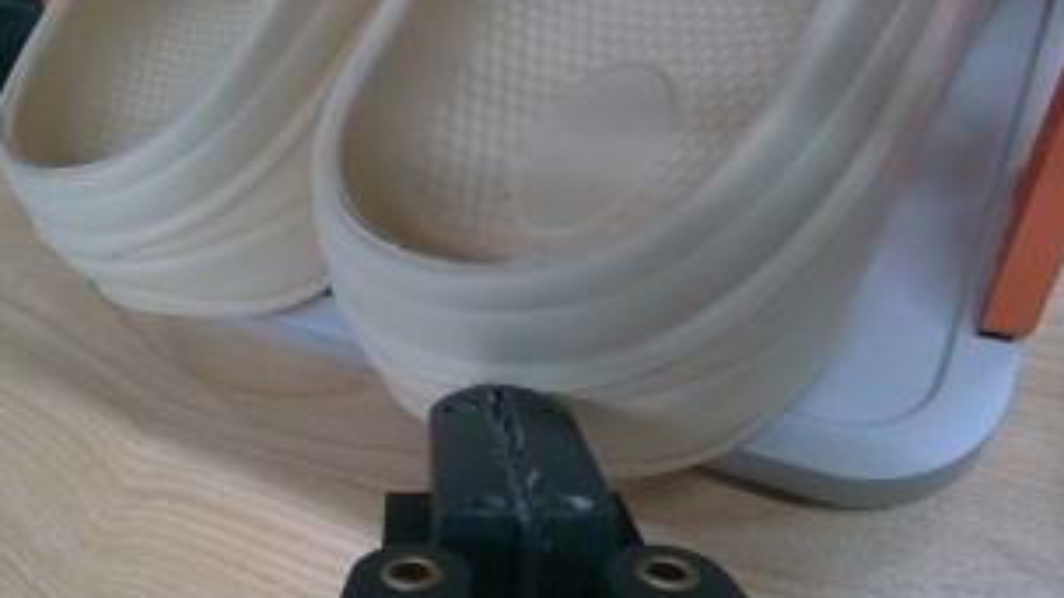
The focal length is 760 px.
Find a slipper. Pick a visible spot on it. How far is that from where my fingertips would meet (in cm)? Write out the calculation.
Where the fingertips would meet: at (492, 456), depth ≈ 11.2 cm
Slipper: at (610, 162), depth ≈ 12.8 cm
Forward = object depth − fingertip depth = 12.8 − 11.2 = 1.6 cm
Right of the fingertips ≈ 2.1 cm
Down from the fingertips ≈ -4.9 cm
Total distance = √(forward² + right² + down²) = √(1.6² + 2.1² + (-4.9)²) = 5.6 cm
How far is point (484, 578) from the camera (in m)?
0.080
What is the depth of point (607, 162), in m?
0.129
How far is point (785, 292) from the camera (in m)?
0.101
